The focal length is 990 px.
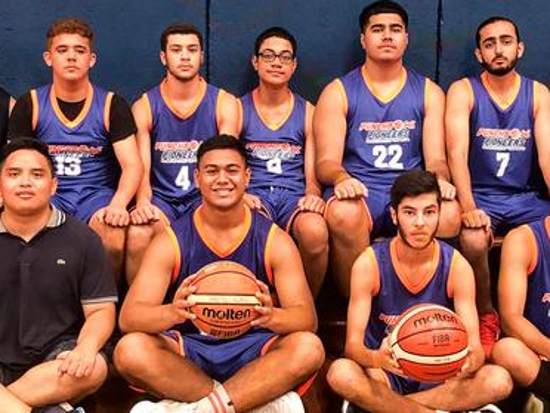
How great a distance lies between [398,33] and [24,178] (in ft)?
6.11

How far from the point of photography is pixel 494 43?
451 cm

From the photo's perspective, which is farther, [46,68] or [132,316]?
[46,68]

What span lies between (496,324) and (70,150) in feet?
6.63

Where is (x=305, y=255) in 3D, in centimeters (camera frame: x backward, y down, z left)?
(-414, 20, -13)

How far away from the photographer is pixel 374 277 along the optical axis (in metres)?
3.63

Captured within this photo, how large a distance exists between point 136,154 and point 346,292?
1.11 m

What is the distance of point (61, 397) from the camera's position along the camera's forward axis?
3.47m

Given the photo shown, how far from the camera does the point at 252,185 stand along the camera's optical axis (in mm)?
4563

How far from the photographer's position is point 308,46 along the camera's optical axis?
495 cm

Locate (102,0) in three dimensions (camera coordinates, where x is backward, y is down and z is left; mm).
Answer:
(-4910, -1005, 838)

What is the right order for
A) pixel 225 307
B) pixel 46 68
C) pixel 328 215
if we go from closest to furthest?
pixel 225 307 → pixel 328 215 → pixel 46 68

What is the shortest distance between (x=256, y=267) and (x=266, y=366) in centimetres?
41

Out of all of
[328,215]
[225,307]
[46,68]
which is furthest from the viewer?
[46,68]

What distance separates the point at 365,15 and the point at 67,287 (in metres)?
1.89

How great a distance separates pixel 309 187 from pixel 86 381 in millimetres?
1487

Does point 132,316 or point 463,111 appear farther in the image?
point 463,111

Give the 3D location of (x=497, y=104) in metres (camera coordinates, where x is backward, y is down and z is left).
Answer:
(-4.59, -0.48, -1.05)

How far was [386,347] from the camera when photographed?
10.9 feet

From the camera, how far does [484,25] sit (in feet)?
15.0

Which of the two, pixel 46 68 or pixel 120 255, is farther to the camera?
pixel 46 68

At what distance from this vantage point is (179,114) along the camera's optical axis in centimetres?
460

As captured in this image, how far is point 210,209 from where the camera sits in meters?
3.69
